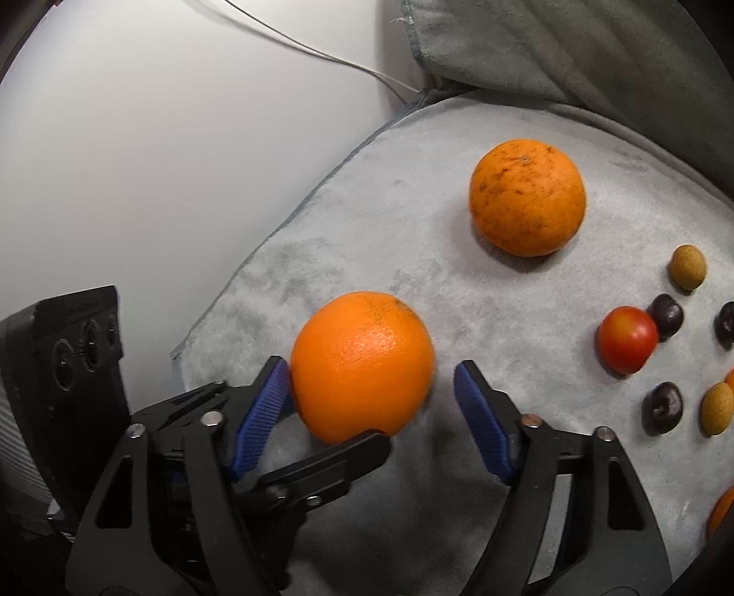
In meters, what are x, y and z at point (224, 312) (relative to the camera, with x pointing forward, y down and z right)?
(0.240, 0.022, -0.136)

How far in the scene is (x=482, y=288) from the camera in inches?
5.98

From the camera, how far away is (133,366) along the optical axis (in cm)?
23.4

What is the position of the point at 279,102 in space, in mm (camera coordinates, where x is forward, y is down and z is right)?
(218, -180, -86)

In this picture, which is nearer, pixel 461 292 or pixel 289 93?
pixel 461 292

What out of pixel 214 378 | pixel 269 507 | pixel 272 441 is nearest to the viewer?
pixel 269 507

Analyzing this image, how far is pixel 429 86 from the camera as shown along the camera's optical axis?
28.0 centimetres

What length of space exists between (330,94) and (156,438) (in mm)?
312

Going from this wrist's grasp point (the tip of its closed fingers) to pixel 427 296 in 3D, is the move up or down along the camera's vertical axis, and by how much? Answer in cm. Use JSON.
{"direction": "up", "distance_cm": 3.2}

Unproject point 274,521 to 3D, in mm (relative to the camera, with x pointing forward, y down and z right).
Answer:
(65, 77, -31)

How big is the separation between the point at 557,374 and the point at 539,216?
77 millimetres

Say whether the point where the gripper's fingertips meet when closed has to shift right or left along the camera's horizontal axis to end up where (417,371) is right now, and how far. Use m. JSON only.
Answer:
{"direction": "right", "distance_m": 0.018}

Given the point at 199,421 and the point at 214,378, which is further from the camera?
the point at 214,378

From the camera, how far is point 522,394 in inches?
4.52

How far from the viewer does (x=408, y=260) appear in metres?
0.18

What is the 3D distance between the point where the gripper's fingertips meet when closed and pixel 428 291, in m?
0.06

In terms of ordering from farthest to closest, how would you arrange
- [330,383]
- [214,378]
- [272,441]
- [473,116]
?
[473,116], [214,378], [272,441], [330,383]

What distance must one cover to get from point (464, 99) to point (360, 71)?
12.0 cm

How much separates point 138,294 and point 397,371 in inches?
10.47

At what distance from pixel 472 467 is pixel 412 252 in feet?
0.45

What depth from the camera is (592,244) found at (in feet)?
0.43

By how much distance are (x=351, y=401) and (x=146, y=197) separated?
0.24m

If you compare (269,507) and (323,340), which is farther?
(323,340)

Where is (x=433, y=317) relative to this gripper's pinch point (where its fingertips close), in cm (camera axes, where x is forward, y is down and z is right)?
(2.6, -2.1, 3.5)

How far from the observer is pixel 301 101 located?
0.757 feet

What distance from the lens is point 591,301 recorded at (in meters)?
0.12

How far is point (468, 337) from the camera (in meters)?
0.14
